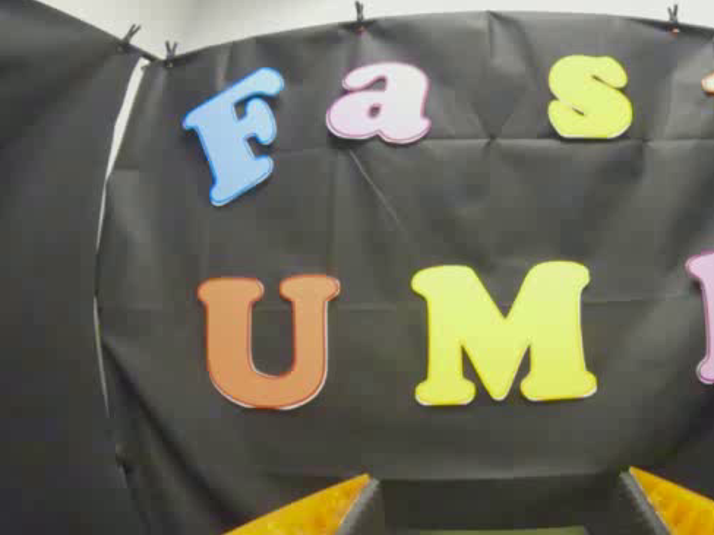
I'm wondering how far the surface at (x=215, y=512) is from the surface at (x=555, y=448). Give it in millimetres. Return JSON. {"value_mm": 752}
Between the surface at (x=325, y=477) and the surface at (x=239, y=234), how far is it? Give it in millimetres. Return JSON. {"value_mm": 603}
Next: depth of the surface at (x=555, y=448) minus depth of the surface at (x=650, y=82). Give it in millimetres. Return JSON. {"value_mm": -145}
